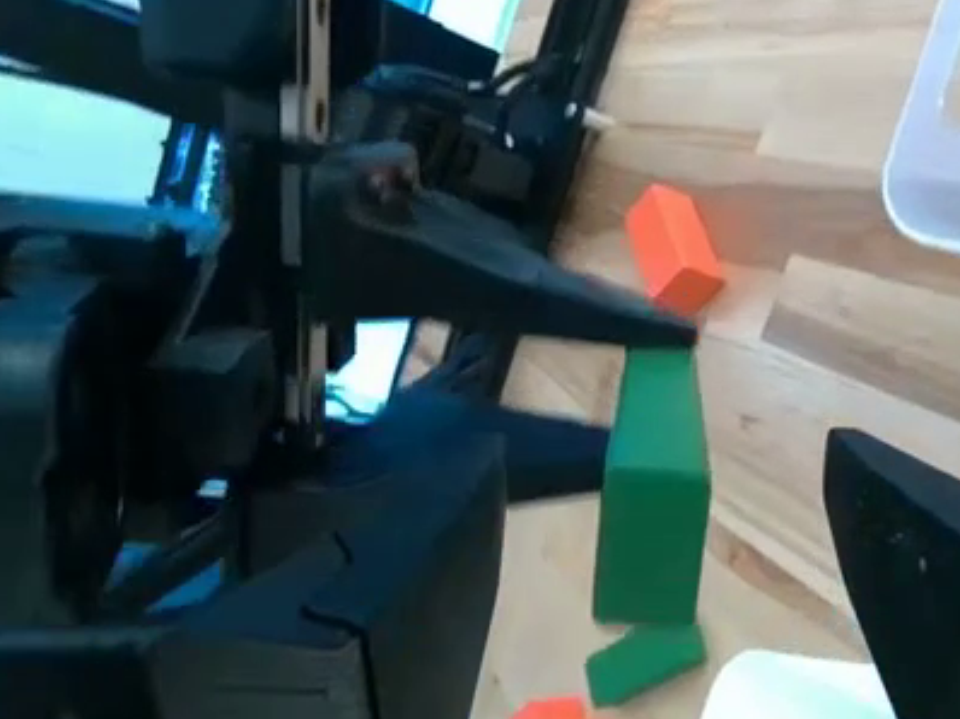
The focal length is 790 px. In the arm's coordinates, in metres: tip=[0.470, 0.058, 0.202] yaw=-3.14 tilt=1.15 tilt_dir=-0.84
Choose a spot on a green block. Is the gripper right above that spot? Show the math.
Green block: at (652, 522)
Going straight down, the gripper lands at: (698, 465)
Error right in the image ≈ -0.008 m
Error up in the image ≈ -0.007 m
Image right, in the arm's axes = (cos(yaw), sin(yaw)) = (cos(-3.14), sin(-3.14)) = (-1.000, -0.002)
Image up, in the arm's axes = (-sin(yaw), cos(yaw)) = (0.002, -1.000)
Move = error right × image right + error up × image up = -0.008 × (-1.000, -0.002) + (-0.007) × (0.002, -1.000) = (0.008, 0.007) m
Goal = tip + move = (0.470, 0.058) + (0.008, 0.007) = (0.478, 0.065) m
Length of the move = √(0.008² + 0.007²) = 0.011 m
Lined up (within 0.02 m)? 0.011 < 0.02, so yes
